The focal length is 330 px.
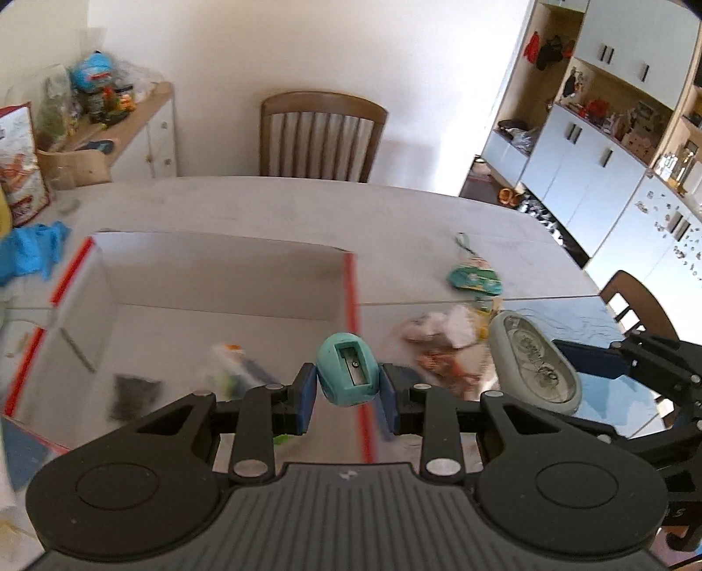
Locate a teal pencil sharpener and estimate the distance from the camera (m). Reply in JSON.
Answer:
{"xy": [349, 369], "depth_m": 0.130}

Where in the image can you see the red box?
(349, 312)

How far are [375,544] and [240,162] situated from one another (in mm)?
1232

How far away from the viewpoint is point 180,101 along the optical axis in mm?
831

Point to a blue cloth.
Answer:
(33,252)

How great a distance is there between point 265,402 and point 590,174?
1740mm

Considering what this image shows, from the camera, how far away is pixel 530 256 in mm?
526

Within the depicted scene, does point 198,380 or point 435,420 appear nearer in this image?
point 435,420

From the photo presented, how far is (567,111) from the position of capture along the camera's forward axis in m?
1.245

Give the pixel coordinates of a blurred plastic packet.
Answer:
[232,364]

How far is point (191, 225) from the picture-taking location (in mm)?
419

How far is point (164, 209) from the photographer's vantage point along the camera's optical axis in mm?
418

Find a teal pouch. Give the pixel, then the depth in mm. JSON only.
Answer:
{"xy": [476, 279], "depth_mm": 427}

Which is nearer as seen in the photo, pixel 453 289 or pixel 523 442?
pixel 523 442

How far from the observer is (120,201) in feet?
1.282

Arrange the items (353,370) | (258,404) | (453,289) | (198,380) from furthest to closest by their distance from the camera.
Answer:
(453,289) → (198,380) → (353,370) → (258,404)

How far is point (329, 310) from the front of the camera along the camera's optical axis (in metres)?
0.331

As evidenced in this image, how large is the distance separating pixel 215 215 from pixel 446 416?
18.25 inches

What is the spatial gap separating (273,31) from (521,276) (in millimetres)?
992

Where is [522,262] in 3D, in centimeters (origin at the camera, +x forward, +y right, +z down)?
(51.0, 30.0, -5.6)

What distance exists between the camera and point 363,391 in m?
0.125

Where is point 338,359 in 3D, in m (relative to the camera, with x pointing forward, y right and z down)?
(0.131, -0.004, 0.026)
